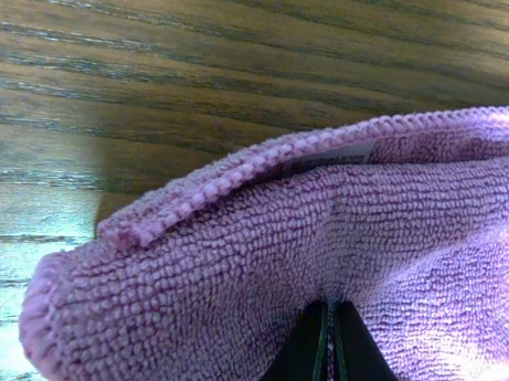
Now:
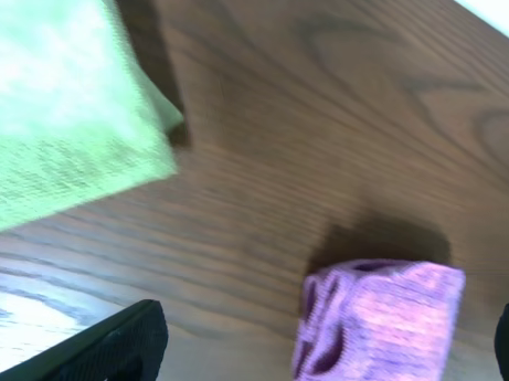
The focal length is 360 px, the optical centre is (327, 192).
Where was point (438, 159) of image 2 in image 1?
out of view
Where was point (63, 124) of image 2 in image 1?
out of view
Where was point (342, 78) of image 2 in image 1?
out of view
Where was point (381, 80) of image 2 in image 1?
out of view
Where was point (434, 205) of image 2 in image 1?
out of view
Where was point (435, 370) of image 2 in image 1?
out of view
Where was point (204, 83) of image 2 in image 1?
out of view
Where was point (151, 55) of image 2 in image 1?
out of view
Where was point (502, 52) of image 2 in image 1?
out of view
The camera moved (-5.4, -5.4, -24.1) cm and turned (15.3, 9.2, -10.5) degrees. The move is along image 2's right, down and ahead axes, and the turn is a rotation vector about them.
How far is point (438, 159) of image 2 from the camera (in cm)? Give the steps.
Same point in image 1: out of view, so can't triangulate
Depth: about 35.4 cm
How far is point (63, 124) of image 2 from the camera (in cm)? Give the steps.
Same point in image 1: out of view, so can't triangulate
Depth: about 18.2 cm
